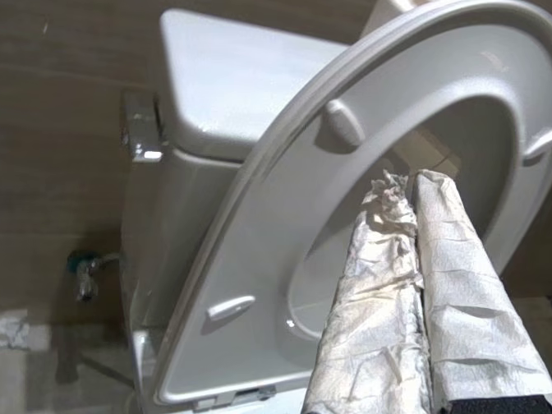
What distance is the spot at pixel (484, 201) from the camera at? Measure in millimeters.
533 mm.
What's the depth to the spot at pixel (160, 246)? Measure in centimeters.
51 cm.
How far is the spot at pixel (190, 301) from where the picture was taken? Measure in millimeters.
488 mm.
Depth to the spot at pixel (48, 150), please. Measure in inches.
29 in.
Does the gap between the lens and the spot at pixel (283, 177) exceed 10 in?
Yes.
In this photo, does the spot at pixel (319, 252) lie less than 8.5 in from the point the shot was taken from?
No.
